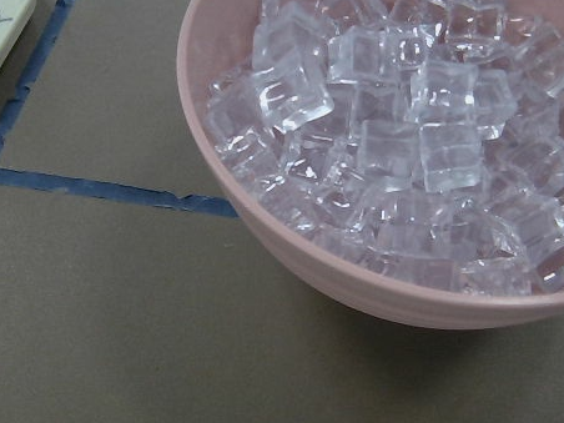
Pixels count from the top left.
How far does the point at [478, 255] lie from the point of view of this shot?
a. 0.214 m
b. 0.104 m
a.

Does the camera see the point at [407, 366] at a greater distance than the point at [151, 149]?
a. Yes
b. No
b.

What's the depth of the point at [159, 154] in this frame?
a. 0.462 m
b. 0.304 m
b.

The point at [151, 149] is how far from the point at [159, 154]?
0.005 m

